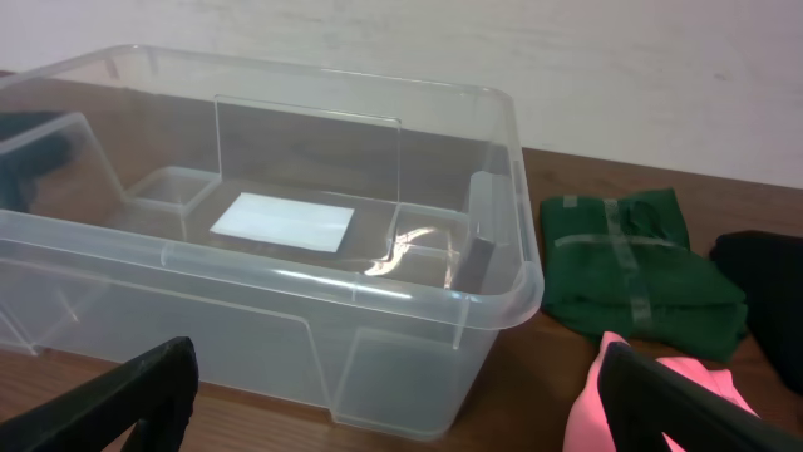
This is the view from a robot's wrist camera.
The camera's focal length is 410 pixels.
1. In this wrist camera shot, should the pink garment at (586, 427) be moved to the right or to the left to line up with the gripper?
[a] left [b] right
a
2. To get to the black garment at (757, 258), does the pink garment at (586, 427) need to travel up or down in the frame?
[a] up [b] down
a
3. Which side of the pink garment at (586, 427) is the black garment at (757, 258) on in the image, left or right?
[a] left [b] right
b
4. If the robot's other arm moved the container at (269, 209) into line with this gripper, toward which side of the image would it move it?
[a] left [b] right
b
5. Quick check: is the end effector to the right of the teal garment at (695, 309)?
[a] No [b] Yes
a
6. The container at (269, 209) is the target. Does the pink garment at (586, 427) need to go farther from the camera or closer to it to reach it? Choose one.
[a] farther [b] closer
a
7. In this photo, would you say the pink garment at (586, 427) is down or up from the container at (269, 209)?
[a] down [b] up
a
